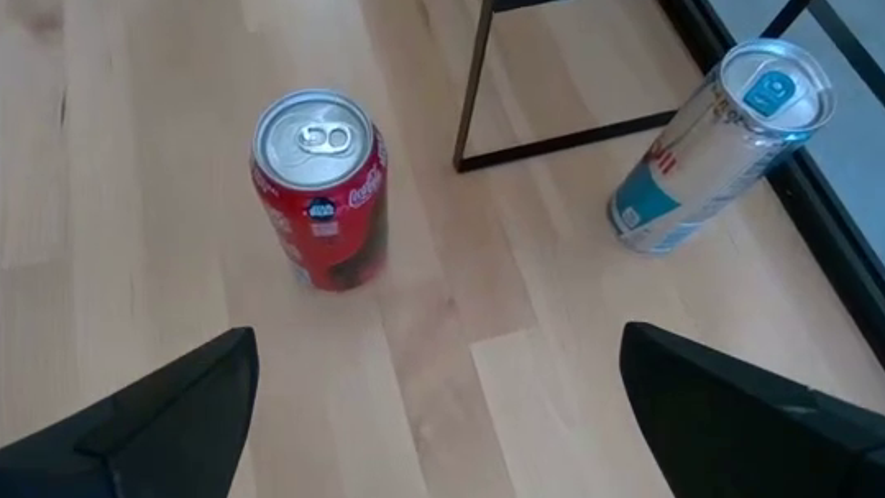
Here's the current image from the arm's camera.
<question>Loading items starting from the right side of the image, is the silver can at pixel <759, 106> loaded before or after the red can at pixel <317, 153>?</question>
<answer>Before.</answer>
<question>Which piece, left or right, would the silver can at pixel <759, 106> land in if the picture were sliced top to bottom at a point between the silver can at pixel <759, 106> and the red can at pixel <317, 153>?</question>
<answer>Right.</answer>
